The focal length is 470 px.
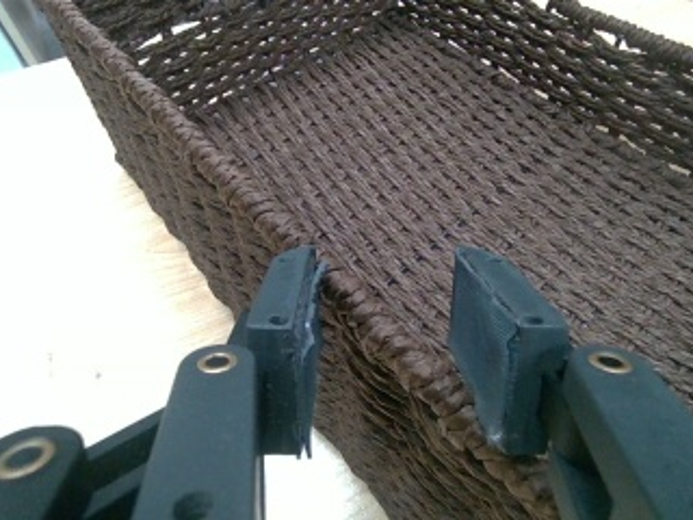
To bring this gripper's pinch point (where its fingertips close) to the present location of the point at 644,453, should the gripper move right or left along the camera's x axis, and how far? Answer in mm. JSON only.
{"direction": "right", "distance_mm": 25}

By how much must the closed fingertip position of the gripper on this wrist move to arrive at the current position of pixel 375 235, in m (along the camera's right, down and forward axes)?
(0.008, -0.021, 0.141)

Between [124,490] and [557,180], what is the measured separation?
0.920 feet

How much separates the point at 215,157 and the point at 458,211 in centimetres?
15.8

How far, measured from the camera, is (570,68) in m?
0.31

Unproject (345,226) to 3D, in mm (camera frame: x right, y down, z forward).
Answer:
(-1, -18, 258)

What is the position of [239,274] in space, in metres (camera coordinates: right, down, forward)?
(-0.042, 0.006, 0.185)

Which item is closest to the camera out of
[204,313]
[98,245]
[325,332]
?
[325,332]

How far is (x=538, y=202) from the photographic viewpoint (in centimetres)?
27.2

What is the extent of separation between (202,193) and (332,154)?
0.14 metres

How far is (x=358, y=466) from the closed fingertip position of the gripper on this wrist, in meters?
0.10

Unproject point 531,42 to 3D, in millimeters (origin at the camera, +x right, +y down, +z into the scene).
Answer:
(125, -147, 318)

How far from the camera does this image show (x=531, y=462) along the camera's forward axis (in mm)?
78

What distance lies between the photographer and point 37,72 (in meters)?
0.38

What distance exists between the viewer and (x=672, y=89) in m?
0.28

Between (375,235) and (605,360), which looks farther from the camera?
(375,235)

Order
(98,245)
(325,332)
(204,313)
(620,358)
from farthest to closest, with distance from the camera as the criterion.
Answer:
(98,245), (204,313), (325,332), (620,358)

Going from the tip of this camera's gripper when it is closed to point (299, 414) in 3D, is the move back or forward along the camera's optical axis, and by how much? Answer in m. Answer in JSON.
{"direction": "back", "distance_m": 0.037}

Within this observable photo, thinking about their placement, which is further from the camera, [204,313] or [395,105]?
[395,105]

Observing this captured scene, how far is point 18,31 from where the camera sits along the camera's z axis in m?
1.19

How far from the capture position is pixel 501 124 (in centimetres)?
31.0

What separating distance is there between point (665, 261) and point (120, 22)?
32.4 cm

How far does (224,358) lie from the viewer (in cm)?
7.0

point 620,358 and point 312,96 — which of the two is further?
point 312,96

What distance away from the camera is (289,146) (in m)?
0.29

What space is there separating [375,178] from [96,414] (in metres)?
0.19

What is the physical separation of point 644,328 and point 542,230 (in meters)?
0.07
